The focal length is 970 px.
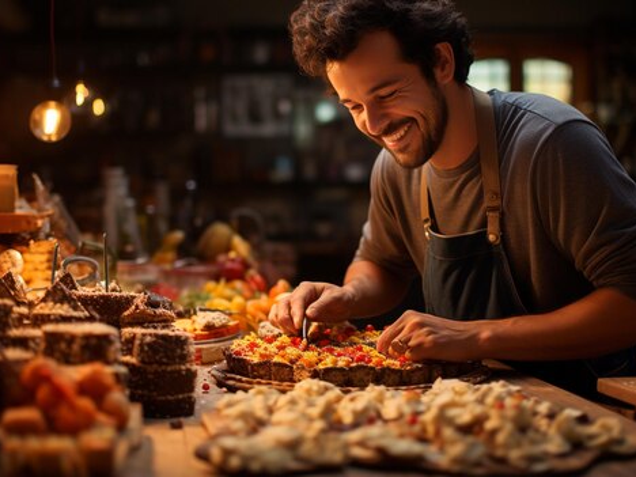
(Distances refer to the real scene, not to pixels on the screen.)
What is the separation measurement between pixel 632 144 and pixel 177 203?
4.66 m

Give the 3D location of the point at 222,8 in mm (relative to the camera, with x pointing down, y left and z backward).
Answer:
(-2417, 1008, -10229)

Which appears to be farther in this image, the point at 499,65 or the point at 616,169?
the point at 499,65

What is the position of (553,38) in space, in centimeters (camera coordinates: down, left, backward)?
(-213, -251, -1030)

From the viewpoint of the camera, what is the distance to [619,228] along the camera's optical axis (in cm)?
273

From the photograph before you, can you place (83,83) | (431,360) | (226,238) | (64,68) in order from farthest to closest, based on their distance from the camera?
(64,68) → (226,238) → (83,83) → (431,360)

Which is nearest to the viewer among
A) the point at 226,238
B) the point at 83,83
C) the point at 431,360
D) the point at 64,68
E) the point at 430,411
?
the point at 430,411

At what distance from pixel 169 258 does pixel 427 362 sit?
3481mm

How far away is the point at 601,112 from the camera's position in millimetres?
9941

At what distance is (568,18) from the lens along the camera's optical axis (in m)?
10.3

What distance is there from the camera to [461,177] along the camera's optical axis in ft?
10.6

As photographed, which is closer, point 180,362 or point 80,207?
point 180,362

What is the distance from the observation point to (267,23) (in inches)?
402

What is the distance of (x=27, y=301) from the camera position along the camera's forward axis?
2635 millimetres

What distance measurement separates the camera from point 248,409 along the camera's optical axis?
204 cm

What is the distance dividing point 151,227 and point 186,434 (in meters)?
4.47

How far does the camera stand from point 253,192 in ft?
34.6

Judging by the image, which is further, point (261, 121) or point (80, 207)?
point (261, 121)

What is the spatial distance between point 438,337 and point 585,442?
0.74 metres

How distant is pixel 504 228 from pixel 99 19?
7688 millimetres

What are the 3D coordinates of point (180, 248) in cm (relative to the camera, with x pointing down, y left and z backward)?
(6, 89, -628)

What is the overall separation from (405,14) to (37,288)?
141 centimetres

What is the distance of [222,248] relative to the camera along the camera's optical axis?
6.33 meters
